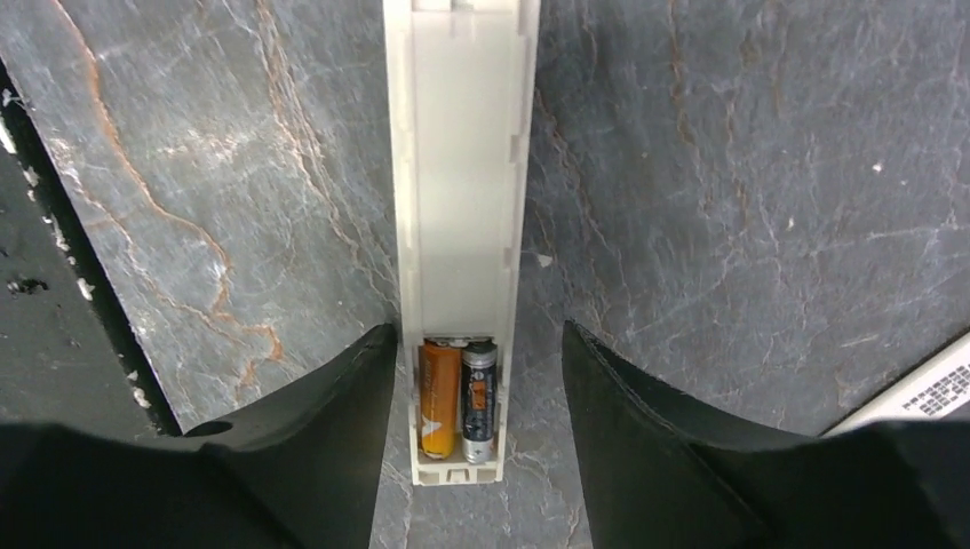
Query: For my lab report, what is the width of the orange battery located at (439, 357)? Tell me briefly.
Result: Probably around 0.010m.
